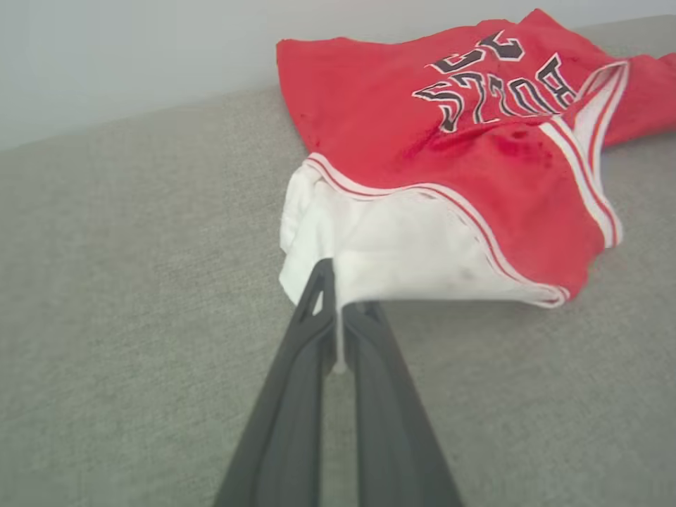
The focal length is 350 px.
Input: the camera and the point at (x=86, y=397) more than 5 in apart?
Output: Yes
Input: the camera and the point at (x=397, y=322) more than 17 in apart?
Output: No
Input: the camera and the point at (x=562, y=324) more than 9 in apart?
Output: No
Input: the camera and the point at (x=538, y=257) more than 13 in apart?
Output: No
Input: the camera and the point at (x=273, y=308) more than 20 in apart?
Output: No
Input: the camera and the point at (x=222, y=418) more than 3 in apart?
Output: Yes
